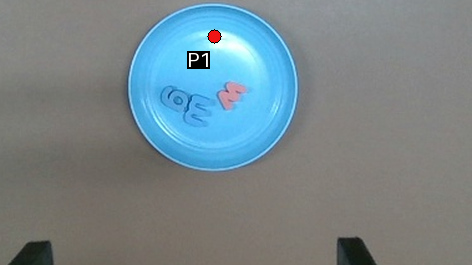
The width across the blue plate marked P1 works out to 20.0 cm.
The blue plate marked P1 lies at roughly 57.2 cm from the camera.
